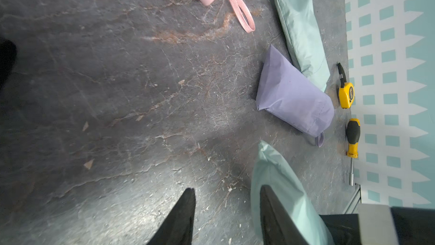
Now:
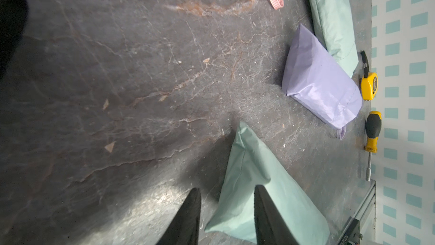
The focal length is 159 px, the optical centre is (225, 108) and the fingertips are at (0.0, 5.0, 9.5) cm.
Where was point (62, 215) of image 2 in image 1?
[42, 228]
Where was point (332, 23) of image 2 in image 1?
[301, 42]
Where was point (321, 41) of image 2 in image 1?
[293, 58]
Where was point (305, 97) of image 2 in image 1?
[277, 110]
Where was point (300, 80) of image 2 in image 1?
[270, 96]
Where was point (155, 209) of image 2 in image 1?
[132, 221]
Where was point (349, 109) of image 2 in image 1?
[322, 118]
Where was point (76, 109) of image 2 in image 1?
[58, 132]
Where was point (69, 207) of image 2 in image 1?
[48, 221]
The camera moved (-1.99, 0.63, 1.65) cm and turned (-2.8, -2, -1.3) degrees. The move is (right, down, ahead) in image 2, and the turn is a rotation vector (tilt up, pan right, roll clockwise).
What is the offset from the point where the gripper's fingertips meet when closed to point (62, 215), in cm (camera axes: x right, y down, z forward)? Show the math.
In image 1: (42, 228)
Lens distortion: small
Without the rotation = (42, 228) rotated by (2.8, 2, 1.3) degrees = (58, 208)
Disparity in y = 208 - 215 = -7 px, too small to triangulate
Depth by eye ≈ 8.5 cm
Right of the camera ≈ -8.8 cm
Down from the camera ≈ 5.4 cm
From the fingertips = (right, down, depth) - fingertips = (-8.8, 5.4, 8.5) - (0.0, 5.0, 9.5) = (-8.8, 0.4, -1.0) cm
If I closed now, would that point be between the fingertips? no
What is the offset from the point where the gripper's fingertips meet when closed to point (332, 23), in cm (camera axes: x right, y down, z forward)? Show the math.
In image 1: (301, 42)
Lens distortion: small
Without the rotation = (301, 42) rotated by (2.8, 2, 1.3) degrees = (311, 33)
Disparity in x = 311 - 332 = -21 px
Pixels from centre = 311 - 225 = 86 px
Depth = (focal length · move right - pixels from centre · move ahead) / disparity = (159 · (-1.99) - 86 · 1.65) / (-21) = (-316.41 - 141.9) / (-21) = -458.31 / (-21) = 21.8 cm
Right of the camera ≈ 14.6 cm
Down from the camera ≈ -10.9 cm
From the fingertips = (right, down, depth) - fingertips = (14.6, -10.9, 21.8) - (0.0, 5.0, 9.5) = (14.6, -15.9, 12.3) cm
If I closed now, would that point be between the fingertips? no
